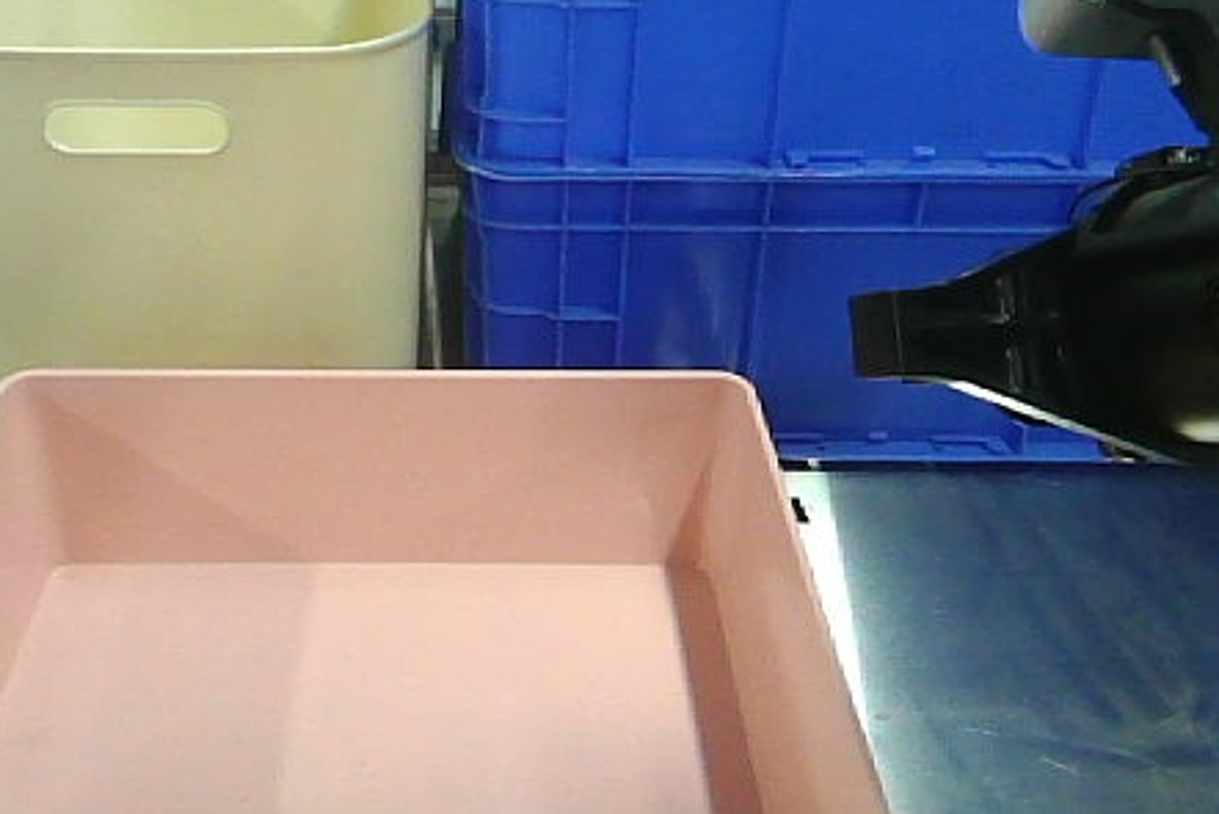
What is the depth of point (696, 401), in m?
0.584
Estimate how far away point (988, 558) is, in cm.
63.5
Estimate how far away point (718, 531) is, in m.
0.603
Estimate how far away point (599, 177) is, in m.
0.617
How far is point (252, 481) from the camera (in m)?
0.602
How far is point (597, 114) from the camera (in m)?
0.610
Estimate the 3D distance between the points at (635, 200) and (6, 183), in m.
0.281
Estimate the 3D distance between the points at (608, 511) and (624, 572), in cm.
3.1
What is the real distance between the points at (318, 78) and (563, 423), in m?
0.182
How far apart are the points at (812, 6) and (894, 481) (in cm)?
25.2
